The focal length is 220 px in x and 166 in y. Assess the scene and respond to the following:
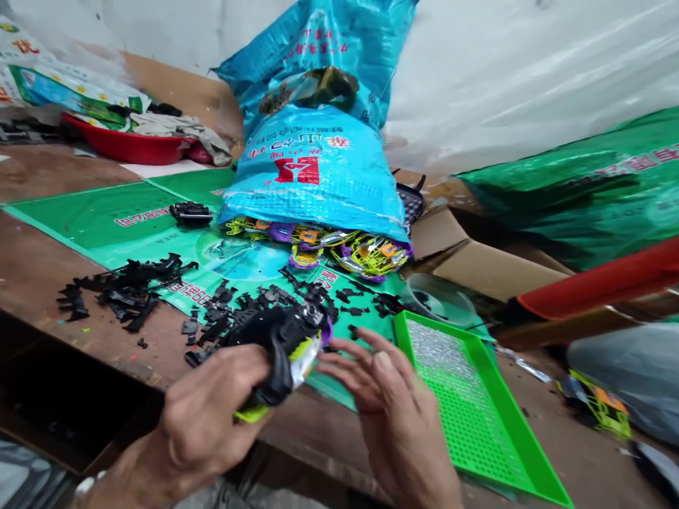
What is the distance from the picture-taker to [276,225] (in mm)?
455

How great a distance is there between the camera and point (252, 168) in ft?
1.705

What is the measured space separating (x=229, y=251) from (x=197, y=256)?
0.226ft

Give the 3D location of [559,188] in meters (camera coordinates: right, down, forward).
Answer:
(0.408, -0.172, 0.594)

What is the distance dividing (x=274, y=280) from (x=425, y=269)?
35.8 centimetres

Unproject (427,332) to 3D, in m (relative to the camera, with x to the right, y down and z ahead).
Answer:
(0.151, 0.192, 0.484)

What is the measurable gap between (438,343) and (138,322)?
1.638ft

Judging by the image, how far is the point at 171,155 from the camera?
2.006 ft

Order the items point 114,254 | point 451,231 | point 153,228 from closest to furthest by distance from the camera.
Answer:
1. point 114,254
2. point 153,228
3. point 451,231

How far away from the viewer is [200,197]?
55.5cm

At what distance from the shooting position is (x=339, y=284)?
0.500 meters

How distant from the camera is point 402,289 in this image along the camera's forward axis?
58.4 cm

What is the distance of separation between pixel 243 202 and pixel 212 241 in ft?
0.431

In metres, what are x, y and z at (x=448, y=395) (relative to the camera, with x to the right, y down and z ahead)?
(0.147, 0.273, 0.388)

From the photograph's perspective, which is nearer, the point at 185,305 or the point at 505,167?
the point at 185,305

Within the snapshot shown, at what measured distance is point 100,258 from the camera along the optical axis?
26.7cm

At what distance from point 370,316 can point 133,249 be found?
0.479m

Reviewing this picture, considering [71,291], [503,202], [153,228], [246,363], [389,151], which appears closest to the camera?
[246,363]

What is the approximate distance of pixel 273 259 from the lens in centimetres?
46.7

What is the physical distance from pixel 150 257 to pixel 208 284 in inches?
5.15

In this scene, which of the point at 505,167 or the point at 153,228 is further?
the point at 505,167

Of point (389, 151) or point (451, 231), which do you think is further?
point (389, 151)

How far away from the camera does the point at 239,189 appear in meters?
0.455
